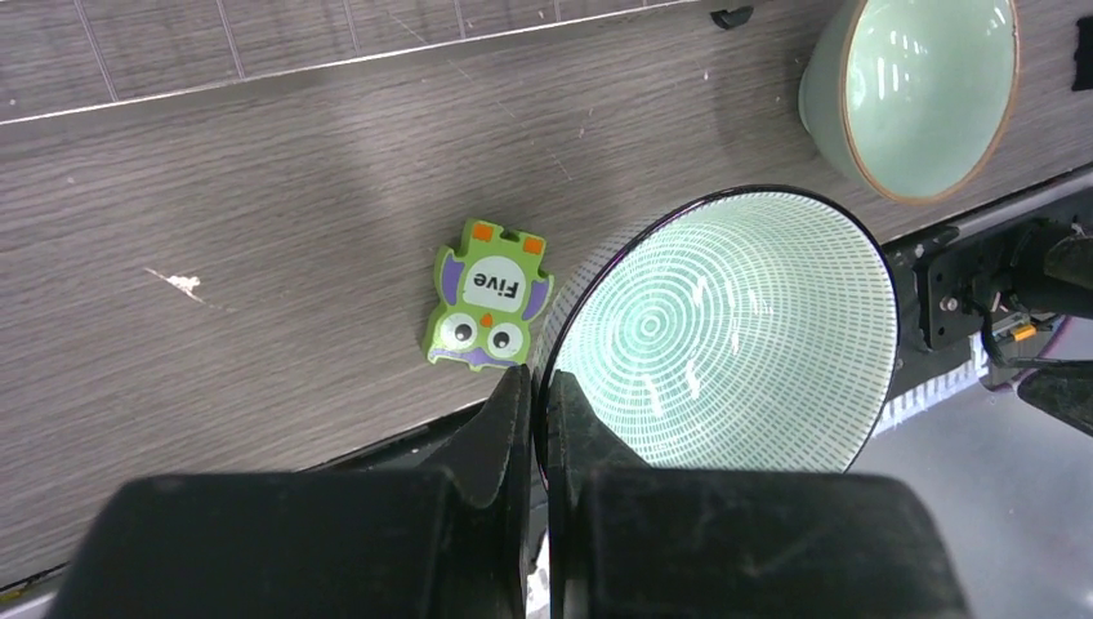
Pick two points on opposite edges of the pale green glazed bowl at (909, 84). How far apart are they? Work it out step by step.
Actual size ≈ 11.0 cm
Opposite edges: (799, 101), (1013, 101)
Apparent size = 1013 - 799 = 214 px
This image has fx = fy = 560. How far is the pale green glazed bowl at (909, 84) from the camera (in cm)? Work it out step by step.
Depth = focal length * actual size / apparent size = 560 * 11.0 / 214 = 28.8 cm
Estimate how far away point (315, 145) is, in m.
0.237
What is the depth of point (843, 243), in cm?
15.0
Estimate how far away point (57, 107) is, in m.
0.205
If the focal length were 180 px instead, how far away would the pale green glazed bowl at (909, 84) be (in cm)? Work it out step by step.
Depth = focal length * actual size / apparent size = 180 * 11.0 / 214 = 9.3 cm
